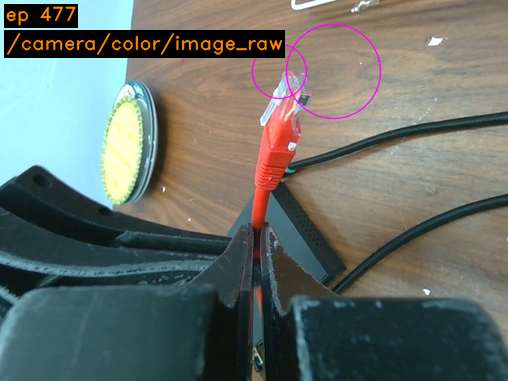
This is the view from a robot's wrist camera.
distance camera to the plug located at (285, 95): 0.093 m
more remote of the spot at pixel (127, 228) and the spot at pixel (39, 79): the spot at pixel (39, 79)
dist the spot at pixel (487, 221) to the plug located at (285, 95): 0.159 m
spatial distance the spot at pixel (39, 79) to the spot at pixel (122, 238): 0.573 m
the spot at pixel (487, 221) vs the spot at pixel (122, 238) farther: the spot at pixel (487, 221)
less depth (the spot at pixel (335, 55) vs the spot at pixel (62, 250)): the spot at pixel (62, 250)
